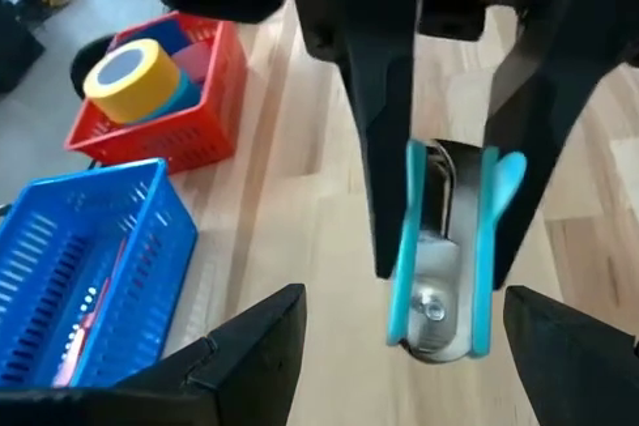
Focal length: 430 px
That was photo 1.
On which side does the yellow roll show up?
left
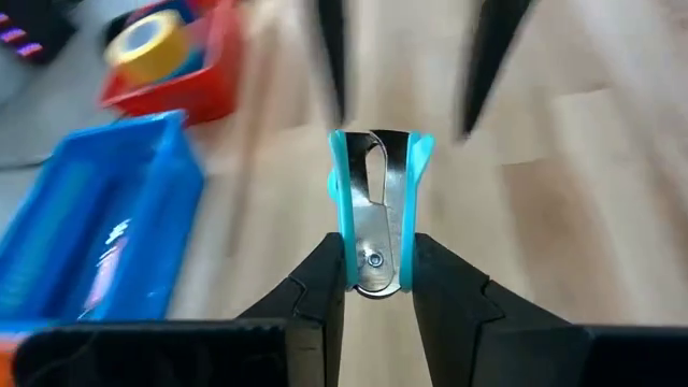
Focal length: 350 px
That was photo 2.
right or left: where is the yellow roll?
left
